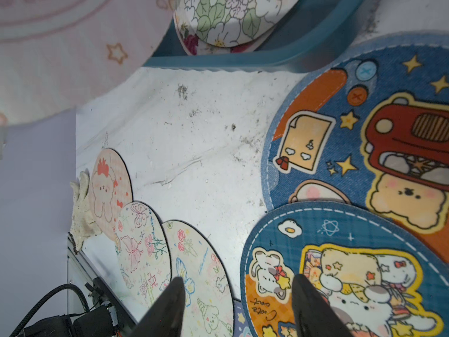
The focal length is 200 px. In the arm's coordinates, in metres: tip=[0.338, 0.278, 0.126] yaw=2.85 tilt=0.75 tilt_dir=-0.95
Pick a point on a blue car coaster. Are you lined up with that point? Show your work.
Blue car coaster: at (416, 137)
Spot straight below the gripper: (307, 231)
Error right in the picture ≈ 0.073 m
Error up in the picture ≈ 0.074 m
Picture right, in the arm's axes = (cos(yaw), sin(yaw)) = (cos(2.85), sin(2.85)) = (-0.958, 0.287)
Picture up, in the arm's axes = (-sin(yaw), cos(yaw)) = (-0.287, -0.958)
Move = error right × picture right + error up × picture up = 0.073 × (-0.958, 0.287) + 0.074 × (-0.287, -0.958) = (-0.091, -0.050) m
Target = tip + move = (0.338, 0.278) + (-0.091, -0.050) = (0.247, 0.228) m
Length of the move = √((-0.091)² + (-0.050)²) = 0.104 m
Lined up (within 0.02 m)? 0.104 ≥ 0.02, so no
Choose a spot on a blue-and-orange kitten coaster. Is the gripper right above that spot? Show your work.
Blue-and-orange kitten coaster: at (355, 291)
Spot straight below the gripper: (307, 231)
Error right in the picture ≈ 0.039 m
Error up in the picture ≈ -0.042 m
Picture right, in the arm's axes = (cos(yaw), sin(yaw)) = (cos(2.85), sin(2.85)) = (-0.958, 0.287)
Picture up, in the arm's axes = (-sin(yaw), cos(yaw)) = (-0.287, -0.958)
Move = error right × picture right + error up × picture up = 0.039 × (-0.958, 0.287) + (-0.042) × (-0.287, -0.958) = (-0.025, 0.051) m
Target = tip + move = (0.338, 0.278) + (-0.025, 0.051) = (0.313, 0.329) m
Length of the move = √((-0.025)² + 0.051²) = 0.057 m
Lined up (within 0.02 m)? 0.057 ≥ 0.02, so no
